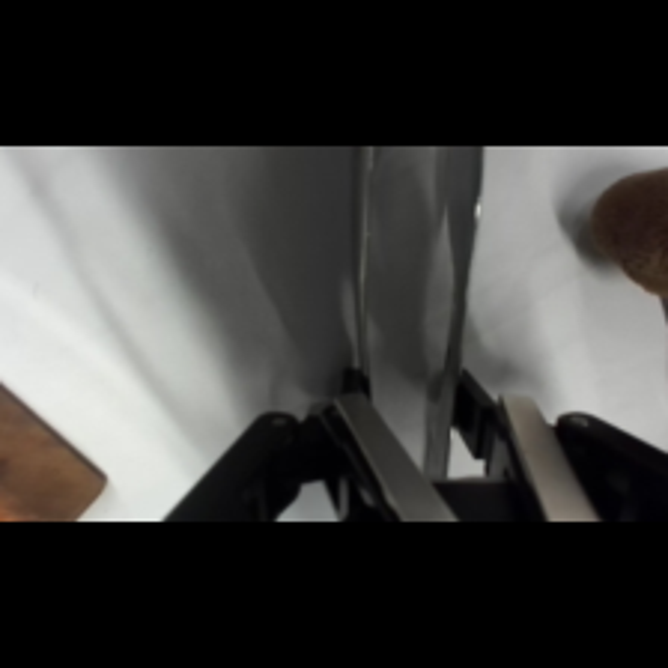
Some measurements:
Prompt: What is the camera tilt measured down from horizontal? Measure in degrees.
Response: 79

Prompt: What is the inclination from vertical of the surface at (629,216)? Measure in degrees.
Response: 10

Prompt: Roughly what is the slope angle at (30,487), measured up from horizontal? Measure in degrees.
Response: 85

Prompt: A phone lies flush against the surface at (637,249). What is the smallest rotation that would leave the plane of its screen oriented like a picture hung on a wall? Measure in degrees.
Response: 8

